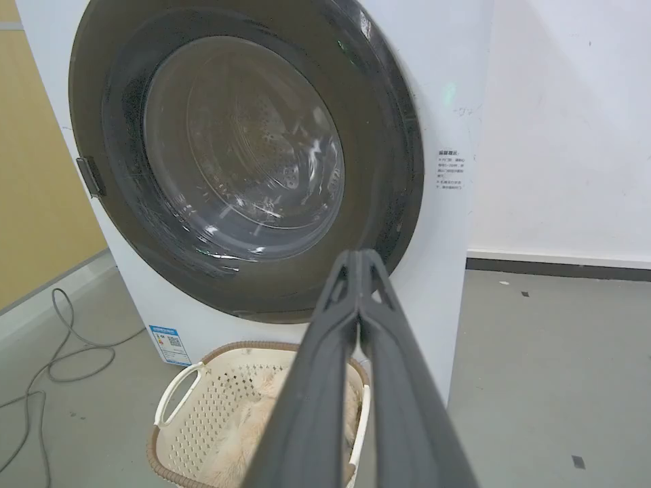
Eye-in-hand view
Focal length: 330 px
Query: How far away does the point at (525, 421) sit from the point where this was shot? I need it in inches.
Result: I'd estimate 22.6 in.
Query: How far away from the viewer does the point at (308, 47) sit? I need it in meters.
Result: The camera is 0.341 m from the point at (308, 47).
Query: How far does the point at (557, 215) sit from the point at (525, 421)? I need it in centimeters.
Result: That's roughly 54.4 cm.
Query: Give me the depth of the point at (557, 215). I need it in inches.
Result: Somewhere near 32.8 in.
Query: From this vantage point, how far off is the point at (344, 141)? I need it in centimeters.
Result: Estimated at 38.9 cm.
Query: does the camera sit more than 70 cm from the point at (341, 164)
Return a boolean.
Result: false
